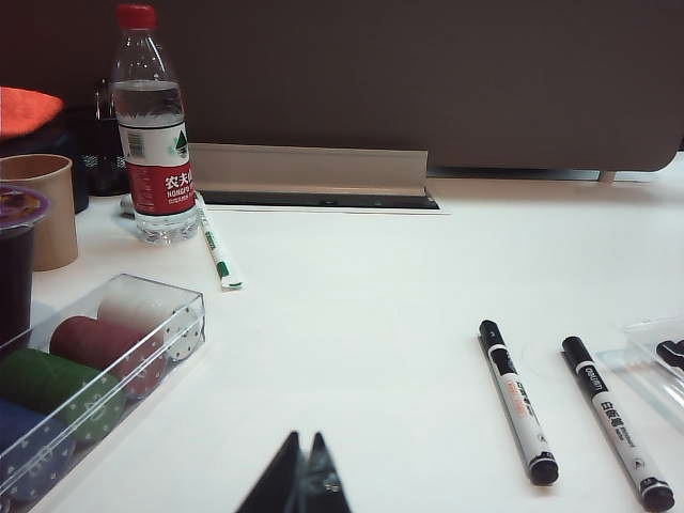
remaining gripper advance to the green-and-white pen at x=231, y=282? 31.9 cm
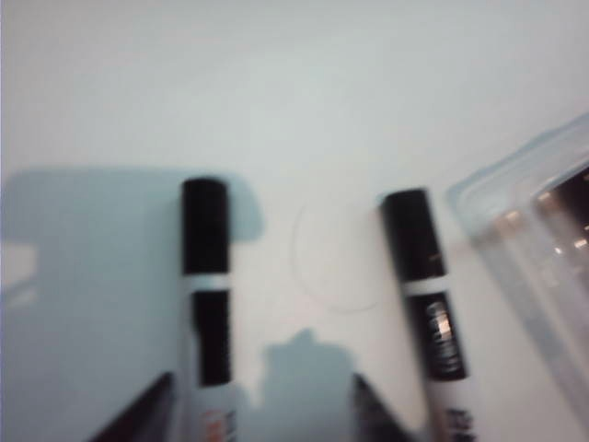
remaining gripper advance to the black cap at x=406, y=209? 6.1 cm
